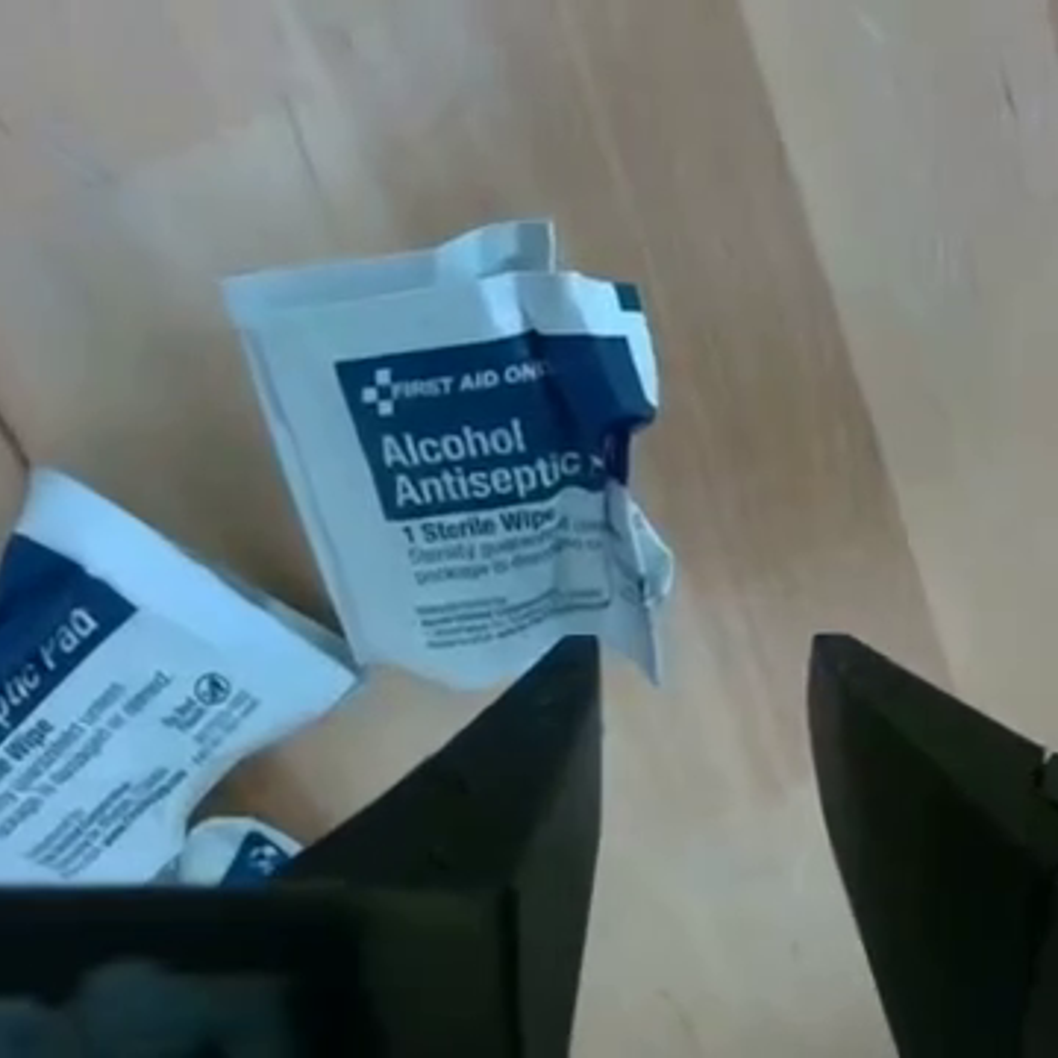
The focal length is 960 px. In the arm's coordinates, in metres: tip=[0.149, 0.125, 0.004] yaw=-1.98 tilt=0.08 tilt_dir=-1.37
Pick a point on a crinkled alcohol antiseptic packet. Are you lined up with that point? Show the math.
Crinkled alcohol antiseptic packet: pixel (480, 456)
Spot straight below the gripper: (711, 622)
Offset right in the image: about -0.026 m
Offset up in the image: about 0.028 m
Image right, in the arm's axes = (cos(yaw), sin(yaw)) = (cos(-1.98), sin(-1.98)) = (-0.398, -0.917)
Image up, in the arm's axes = (-sin(yaw), cos(yaw)) = (0.917, -0.398)
Move = offset right * image right + offset up * image up = -0.026 * (-0.398, -0.917) + 0.028 * (0.917, -0.398) = (0.036, 0.013) m
Target = tip + move = (0.149, 0.125) + (0.036, 0.013) = (0.185, 0.138) m
Distance to move = sqrt(0.036^2 + 0.013^2) = 0.038 m
Lined up (within 0.02 m)? 0.038 >= 0.02, so no
